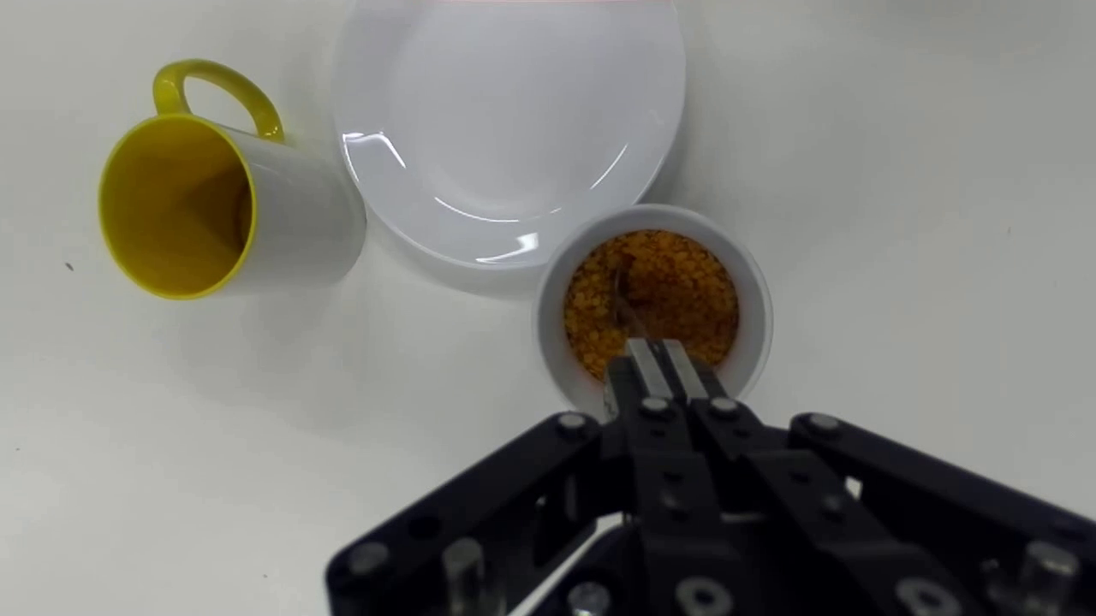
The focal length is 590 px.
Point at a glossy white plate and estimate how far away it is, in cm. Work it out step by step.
Location: (515, 112)
Endpoints: (341, 146), (672, 146)
Span in pixels = 672 − 341 = 331 px
Actual span ≈ 18.5 cm
Depth = focal length × actual span / span in pixels = 590 × 18.5 / 331 = 33.0 cm
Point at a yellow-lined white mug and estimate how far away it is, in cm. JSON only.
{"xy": [308, 213], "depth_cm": 28.6}
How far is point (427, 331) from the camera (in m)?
0.34
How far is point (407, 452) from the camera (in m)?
0.35
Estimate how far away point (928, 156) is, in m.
0.28
